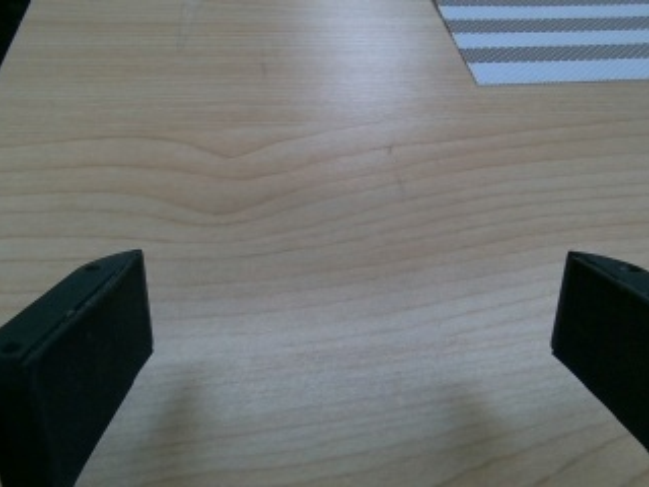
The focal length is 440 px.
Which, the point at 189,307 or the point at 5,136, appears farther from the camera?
the point at 5,136

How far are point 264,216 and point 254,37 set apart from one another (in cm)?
9.9

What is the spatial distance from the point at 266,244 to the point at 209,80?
0.271 feet

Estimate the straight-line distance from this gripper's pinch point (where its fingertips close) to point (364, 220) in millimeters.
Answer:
32

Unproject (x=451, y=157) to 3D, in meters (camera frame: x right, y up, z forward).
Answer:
(0.045, 0.031, 0.160)

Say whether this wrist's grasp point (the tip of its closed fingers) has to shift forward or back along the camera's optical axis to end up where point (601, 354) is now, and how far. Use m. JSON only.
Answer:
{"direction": "back", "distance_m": 0.034}

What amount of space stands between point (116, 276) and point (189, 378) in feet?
0.145

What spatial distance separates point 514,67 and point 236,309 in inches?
6.23

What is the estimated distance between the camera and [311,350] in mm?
117

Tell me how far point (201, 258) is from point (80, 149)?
0.212 feet

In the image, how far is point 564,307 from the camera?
0.287 feet

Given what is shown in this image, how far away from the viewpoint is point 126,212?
0.450ft

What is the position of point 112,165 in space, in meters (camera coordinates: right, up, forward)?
(-0.072, 0.027, 0.147)

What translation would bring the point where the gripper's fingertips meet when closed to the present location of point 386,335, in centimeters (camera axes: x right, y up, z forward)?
(1.0, -1.8, 0.7)

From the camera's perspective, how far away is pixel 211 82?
6.87 inches

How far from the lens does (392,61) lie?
18.9cm

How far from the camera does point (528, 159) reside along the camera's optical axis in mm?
162

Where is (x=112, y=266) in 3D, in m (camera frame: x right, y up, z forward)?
(-0.039, -0.004, 0.080)

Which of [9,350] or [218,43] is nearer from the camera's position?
[9,350]

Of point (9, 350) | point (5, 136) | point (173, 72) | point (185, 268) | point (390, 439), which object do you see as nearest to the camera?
point (9, 350)

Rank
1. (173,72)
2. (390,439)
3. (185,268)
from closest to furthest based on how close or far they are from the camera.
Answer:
(390,439)
(185,268)
(173,72)

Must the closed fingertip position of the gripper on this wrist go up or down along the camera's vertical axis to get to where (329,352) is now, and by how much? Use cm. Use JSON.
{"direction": "down", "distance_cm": 2.1}

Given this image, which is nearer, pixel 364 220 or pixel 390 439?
pixel 390 439

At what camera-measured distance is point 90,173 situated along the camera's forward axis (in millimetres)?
145

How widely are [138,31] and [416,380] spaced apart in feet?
0.599

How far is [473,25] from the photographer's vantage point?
0.683 feet

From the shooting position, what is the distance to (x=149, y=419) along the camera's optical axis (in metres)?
0.105
